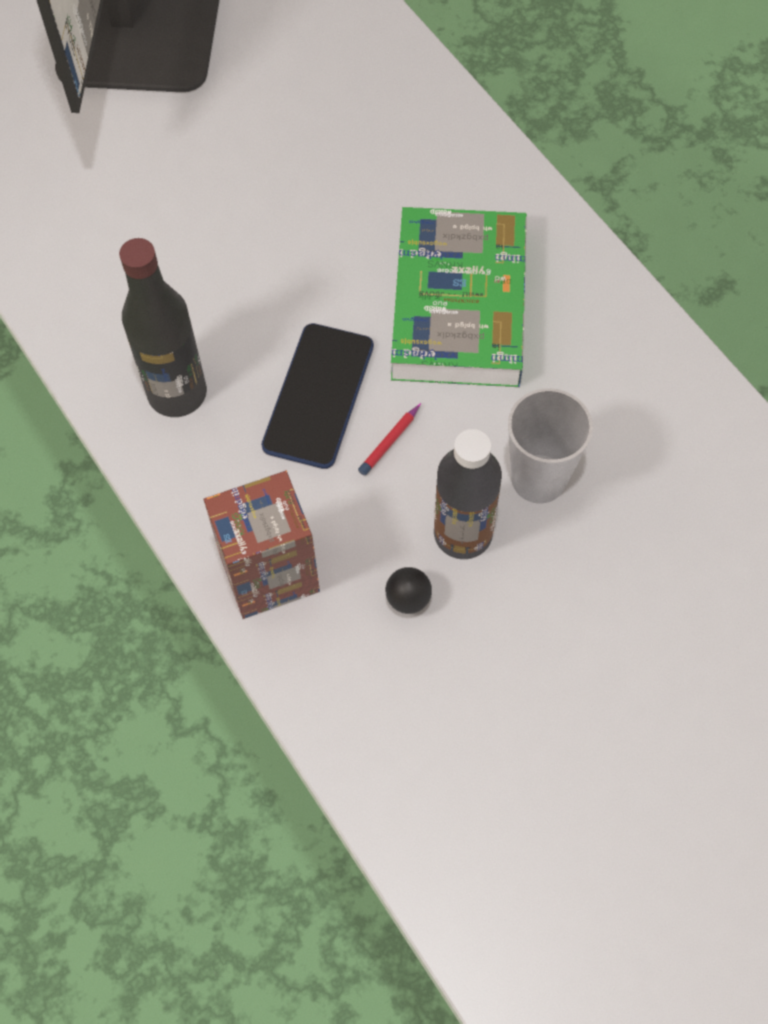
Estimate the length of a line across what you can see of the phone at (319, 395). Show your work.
True size ≈ 7.4 cm
Edge pixels: (283, 383), (353, 407)
Apparent size = √((353 - 283)² + (407 - 383)²) = 74 px
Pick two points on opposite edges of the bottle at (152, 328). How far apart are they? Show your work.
True size ≈ 5.8 cm
Edge pixels: (127, 336), (189, 317)
Apparent size = √((189 - 127)² + (336 - 317)²) = 65 px
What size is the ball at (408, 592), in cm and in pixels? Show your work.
True size ≈ 4.1 cm
Edge pixels: (408, 567), (408, 613)
Apparent size = 613 - 567 = 46 px
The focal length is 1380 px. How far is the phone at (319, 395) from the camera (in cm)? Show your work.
Depth = focal length × true size / apparent size = 1380 × 7.4 / 74 = 138.0 cm
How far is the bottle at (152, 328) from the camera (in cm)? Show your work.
Depth = focal length × true size / apparent size = 1380 × 5.8 / 65 = 123.1 cm
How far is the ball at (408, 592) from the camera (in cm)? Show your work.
Depth = focal length × true size / apparent size = 1380 × 4.1 / 46 = 123.0 cm
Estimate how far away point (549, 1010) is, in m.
1.115
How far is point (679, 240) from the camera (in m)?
2.229
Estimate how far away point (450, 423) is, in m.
1.345
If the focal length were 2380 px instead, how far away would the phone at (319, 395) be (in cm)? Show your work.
Depth = focal length × true size / apparent size = 2380 × 7.4 / 74 = 238.0 cm
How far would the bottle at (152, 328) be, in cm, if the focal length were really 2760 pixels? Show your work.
Depth = focal length × true size / apparent size = 2760 × 5.8 / 65 = 246.3 cm
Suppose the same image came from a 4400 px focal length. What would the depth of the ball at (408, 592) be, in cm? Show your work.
Depth = focal length × true size / apparent size = 4400 × 4.1 / 46 = 392.2 cm
